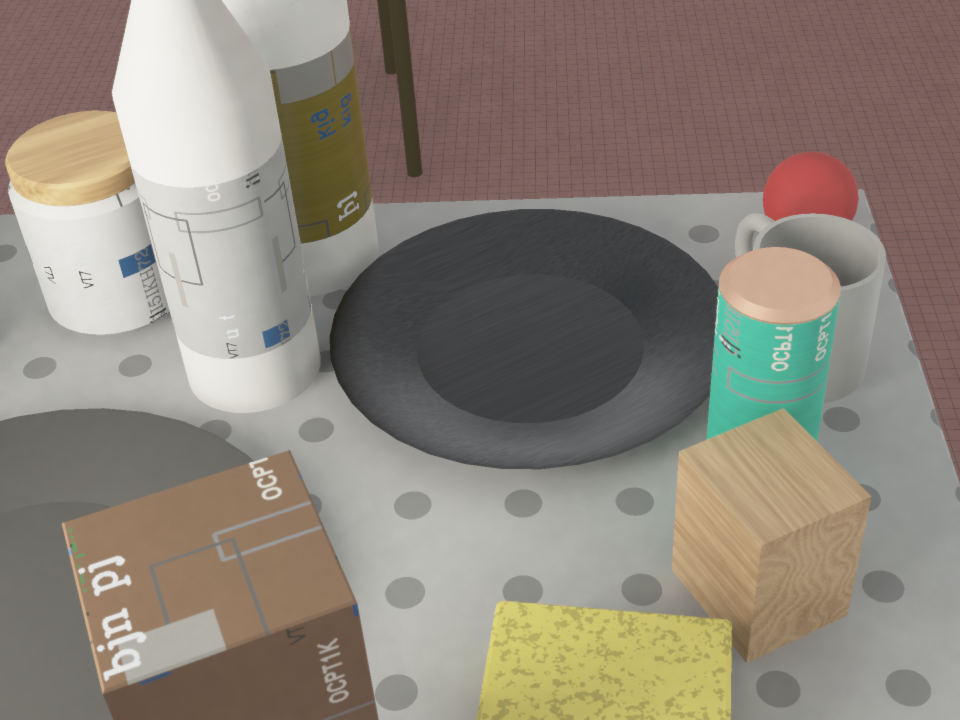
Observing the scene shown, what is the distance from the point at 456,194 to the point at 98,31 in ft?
3.427

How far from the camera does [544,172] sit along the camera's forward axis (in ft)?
7.965

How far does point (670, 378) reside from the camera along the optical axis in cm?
73.3

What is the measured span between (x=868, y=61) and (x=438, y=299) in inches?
82.23

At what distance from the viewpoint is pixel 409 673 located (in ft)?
2.007

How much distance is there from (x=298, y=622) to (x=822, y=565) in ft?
0.918

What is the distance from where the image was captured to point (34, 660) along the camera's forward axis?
0.624m

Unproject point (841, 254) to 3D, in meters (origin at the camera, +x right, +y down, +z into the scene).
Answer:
(0.196, -0.057, 0.733)

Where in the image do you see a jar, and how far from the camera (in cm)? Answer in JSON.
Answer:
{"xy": [85, 224], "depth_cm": 74.5}

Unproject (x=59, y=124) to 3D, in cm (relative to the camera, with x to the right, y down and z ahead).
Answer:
(-24.3, -13.6, 78.0)

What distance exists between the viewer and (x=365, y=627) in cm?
63.2

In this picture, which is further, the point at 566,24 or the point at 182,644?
the point at 566,24

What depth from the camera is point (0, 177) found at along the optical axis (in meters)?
2.515

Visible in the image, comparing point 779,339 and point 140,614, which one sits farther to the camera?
point 779,339

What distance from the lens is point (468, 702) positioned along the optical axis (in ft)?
1.963

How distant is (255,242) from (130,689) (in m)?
0.336

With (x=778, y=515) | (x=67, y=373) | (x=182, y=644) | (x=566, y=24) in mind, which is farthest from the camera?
(x=566, y=24)

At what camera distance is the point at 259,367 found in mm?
728

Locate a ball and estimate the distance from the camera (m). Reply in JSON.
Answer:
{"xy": [810, 188], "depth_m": 0.794}
